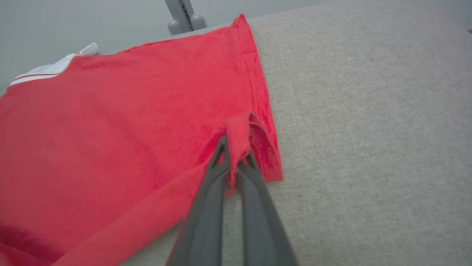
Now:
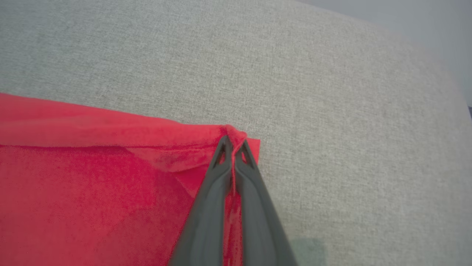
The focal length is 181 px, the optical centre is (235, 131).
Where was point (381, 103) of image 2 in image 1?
[365, 53]
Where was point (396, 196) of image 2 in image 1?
[415, 118]
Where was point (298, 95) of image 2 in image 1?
[290, 75]
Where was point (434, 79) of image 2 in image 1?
[410, 15]
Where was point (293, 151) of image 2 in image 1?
[302, 115]
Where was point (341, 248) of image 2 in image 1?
[379, 176]
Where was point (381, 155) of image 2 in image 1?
[383, 91]
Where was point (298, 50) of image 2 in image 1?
[278, 45]
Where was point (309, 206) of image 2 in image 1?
[334, 151]
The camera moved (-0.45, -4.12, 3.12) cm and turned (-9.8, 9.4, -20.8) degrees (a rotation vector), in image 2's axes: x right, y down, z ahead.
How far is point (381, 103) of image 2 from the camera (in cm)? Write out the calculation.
In image 1: (365, 53)
Lens distortion: small
Corrected for the turn = (365, 53) rotated by (9.8, -9.4, 20.8) degrees = (354, 71)
Disparity in y = 71 − 103 = -32 px
Pixels from centre = 71 − 131 = -60 px
Depth = (focal length × move down − pixels from centre × move ahead) ÷ disparity = (181 × (-4.12) − (-60) × 3.12) ÷ (-32) = (-745.72 − (-187.2)) ÷ (-32) = -558.52 ÷ (-32) = 17.5 cm
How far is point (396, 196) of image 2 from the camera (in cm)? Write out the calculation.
In image 1: (415, 118)
Lens distortion: too large to triangulate
Estimated depth ≈ 14.6 cm
